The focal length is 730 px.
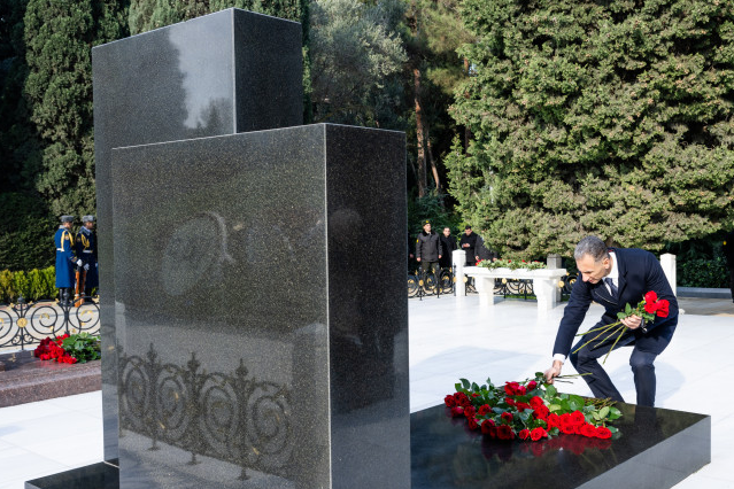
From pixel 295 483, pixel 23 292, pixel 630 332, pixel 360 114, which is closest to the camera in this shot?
pixel 295 483

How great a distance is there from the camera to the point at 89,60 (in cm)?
1990

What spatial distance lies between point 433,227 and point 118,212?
71.0 ft

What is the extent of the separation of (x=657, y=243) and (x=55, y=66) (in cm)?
1573

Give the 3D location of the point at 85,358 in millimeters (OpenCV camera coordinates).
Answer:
(-3273, 1337, 8658)

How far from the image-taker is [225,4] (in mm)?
18531

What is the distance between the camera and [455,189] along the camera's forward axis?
16.5 metres

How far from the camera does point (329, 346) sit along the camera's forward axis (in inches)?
102

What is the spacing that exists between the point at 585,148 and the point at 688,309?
4.10 metres

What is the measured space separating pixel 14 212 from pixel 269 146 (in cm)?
1852

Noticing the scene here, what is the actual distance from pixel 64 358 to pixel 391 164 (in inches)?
270

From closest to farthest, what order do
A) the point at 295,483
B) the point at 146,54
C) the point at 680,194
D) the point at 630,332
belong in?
the point at 295,483 → the point at 146,54 → the point at 630,332 → the point at 680,194

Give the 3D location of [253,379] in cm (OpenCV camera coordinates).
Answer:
(-45, 53, 288)

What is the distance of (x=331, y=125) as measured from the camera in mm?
2586

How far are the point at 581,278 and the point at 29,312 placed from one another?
14347 mm

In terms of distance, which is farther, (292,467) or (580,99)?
(580,99)

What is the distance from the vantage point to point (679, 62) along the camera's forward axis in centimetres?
1239

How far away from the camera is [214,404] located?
3.05 m

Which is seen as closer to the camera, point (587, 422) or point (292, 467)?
point (292, 467)

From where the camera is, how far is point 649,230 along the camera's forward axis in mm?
13052

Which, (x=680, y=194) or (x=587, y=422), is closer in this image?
(x=587, y=422)

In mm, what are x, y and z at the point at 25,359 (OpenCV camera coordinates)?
(-3950, 1345, 8656)

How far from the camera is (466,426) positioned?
5.14 metres
